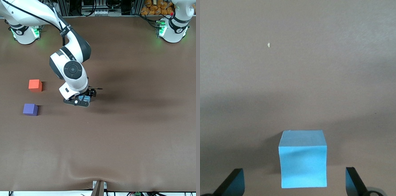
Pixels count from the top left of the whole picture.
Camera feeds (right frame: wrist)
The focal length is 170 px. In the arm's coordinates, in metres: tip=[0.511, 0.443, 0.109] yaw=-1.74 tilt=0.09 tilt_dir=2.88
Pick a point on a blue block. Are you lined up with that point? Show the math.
Blue block: pixel (302, 158)
Going straight down, the gripper lands at: (297, 150)
Error right in the image ≈ 0.006 m
Error up in the image ≈ -0.012 m
Image right, in the arm's axes = (cos(yaw), sin(yaw)) = (cos(-1.74), sin(-1.74)) = (-0.168, -0.986)
Image up, in the arm's axes = (-sin(yaw), cos(yaw)) = (0.986, -0.168)
Move = error right × image right + error up × image up = 0.006 × (-0.168, -0.986) + (-0.012) × (0.986, -0.168) = (-0.013, -0.004) m
New position = tip + move = (0.511, 0.443) + (-0.013, -0.004) = (0.498, 0.439) m
Distance to move = √((-0.013)² + (-0.004)²) = 0.014 m
Lined up (within 0.02 m)? 0.014 < 0.02, so yes
